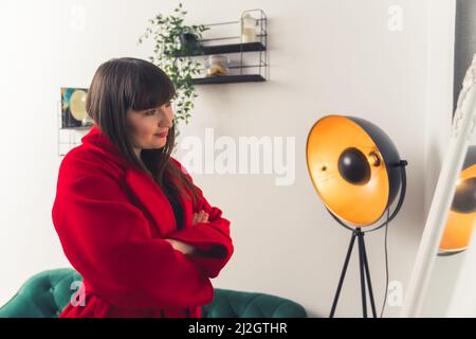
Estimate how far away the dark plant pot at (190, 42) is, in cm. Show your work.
Edges: (189, 32), (189, 55)
True span ≈ 11.0 cm
Span in pixels = 55 − 32 = 23 px
Focal length ≈ 380 px
Depth = focal length × true span / span in pixels = 380 × 11.0 / 23 = 181.7 cm
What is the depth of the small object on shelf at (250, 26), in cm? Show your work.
Edges: (248, 12), (248, 42)
True span ≈ 13.8 cm
Span in pixels = 42 − 12 = 30 px
Depth = focal length × true span / span in pixels = 380 × 13.8 / 30 = 174.8 cm
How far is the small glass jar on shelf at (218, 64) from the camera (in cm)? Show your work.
Edges: (207, 67), (228, 67)
True span ≈ 9.9 cm
Span in pixels = 228 − 207 = 21 px
Depth = focal length × true span / span in pixels = 380 × 9.9 / 21 = 179.1 cm
